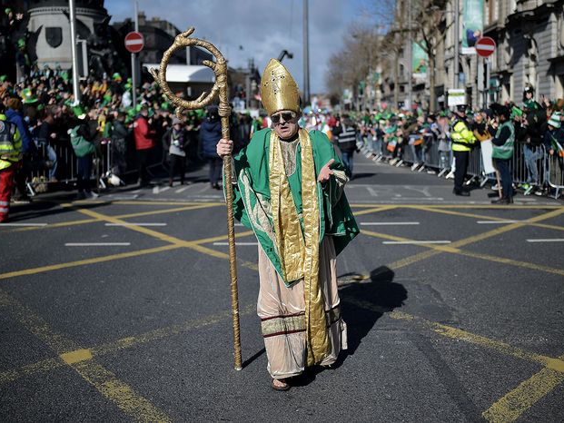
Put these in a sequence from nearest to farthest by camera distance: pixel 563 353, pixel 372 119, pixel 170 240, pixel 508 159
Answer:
pixel 563 353 < pixel 170 240 < pixel 508 159 < pixel 372 119

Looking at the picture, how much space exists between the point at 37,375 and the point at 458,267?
4.51 meters

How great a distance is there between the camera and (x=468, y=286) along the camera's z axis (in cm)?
660

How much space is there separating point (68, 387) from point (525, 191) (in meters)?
12.0

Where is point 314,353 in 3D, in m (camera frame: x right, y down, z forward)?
(0.20, 0.87, 4.36)

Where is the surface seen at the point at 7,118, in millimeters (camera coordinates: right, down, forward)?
(-4178, -1419, 10932)

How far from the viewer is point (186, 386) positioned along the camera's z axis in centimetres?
424

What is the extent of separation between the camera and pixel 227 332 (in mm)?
5264

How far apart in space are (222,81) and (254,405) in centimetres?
194

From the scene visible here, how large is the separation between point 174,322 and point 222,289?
3.57 ft

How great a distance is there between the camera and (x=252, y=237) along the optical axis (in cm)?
939

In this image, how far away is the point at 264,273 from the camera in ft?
14.4

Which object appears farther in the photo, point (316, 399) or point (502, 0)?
point (502, 0)

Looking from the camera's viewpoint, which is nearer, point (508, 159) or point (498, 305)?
point (498, 305)

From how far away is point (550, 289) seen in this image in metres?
6.45

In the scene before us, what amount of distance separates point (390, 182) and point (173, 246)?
905 centimetres

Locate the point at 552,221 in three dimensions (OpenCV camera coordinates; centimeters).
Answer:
(403, 16, 1049)

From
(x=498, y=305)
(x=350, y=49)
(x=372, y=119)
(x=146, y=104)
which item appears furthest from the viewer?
(x=350, y=49)

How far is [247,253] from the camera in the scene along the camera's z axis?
8.30 metres

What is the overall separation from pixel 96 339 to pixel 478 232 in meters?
6.00

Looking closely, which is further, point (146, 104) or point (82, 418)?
point (146, 104)

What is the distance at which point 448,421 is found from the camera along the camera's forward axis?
371 cm

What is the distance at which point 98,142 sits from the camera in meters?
15.2
